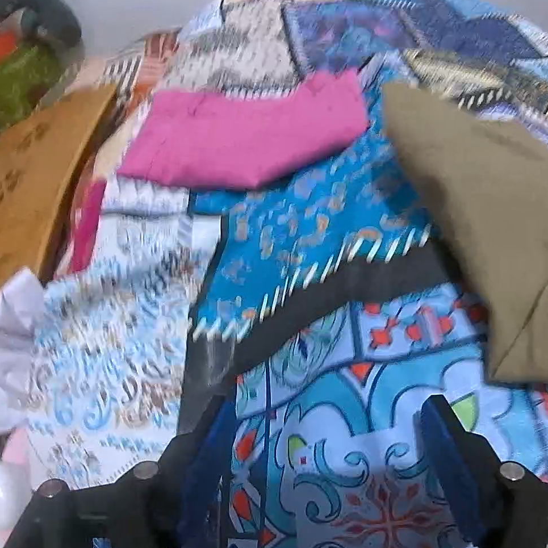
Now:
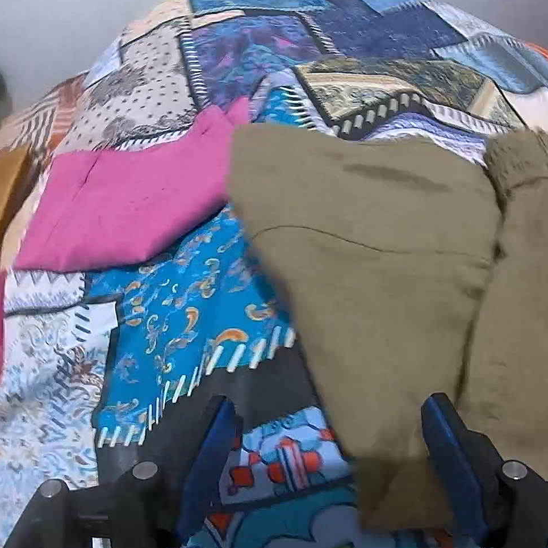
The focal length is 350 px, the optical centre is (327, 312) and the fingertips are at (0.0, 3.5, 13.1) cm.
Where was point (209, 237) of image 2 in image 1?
[334, 169]
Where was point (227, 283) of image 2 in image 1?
[359, 199]
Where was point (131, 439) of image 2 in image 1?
[230, 334]
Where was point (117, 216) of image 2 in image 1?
[229, 146]
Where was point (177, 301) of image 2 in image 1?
[305, 211]
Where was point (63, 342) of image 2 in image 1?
[163, 244]
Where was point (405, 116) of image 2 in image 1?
[500, 106]
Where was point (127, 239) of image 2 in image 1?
[239, 165]
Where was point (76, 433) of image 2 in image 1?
[169, 323]
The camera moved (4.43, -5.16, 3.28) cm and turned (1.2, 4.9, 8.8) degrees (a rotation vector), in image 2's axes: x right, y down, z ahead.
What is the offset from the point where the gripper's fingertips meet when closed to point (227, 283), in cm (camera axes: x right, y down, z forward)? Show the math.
Match in image 1: (359, 199)
Lens distortion: small
With the camera's turn undone = (359, 199) rotated by (-1.2, -4.9, -8.8) degrees = (312, 206)
Shift in x = 312 − 227 = 85 px
Pixels from centre = 312 − 327 = -15 px
Depth = (focal length × move right − pixels from centre × move ahead) ÷ shift = (350 × 4.43 − (-15) × 3.28) ÷ 85 = (1550.5 − (-49.2)) ÷ 85 = 1599.7 ÷ 85 = 18.8 cm
Right of the camera = (x − centre x) × depth ÷ focal length = (227 − 327) × 18.8 ÷ 350 = -5.4 cm
Down from the camera = (y − centre y) × depth ÷ focal length = (283 − 312) × 18.8 ÷ 350 = -1.6 cm
From the fingertips = (right, down, depth) − fingertips = (-5.4, -1.6, 18.8) − (0.0, 3.5, 13.1) = (-5.4, -5.1, 5.7) cm
Between the fingers? no
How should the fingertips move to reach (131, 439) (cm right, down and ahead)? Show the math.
Match in image 1: (230, 334)
Lens distortion: too large to triangulate
Depth ≈ 18.5 cm
Right of the camera ≈ -12.4 cm
Down from the camera ≈ 8.1 cm
From the fingertips = (right, down, depth) − fingertips = (-12.4, 8.1, 18.5) − (0.0, 3.5, 13.1) = (-12.4, 4.6, 5.4) cm
Between the fingers? no
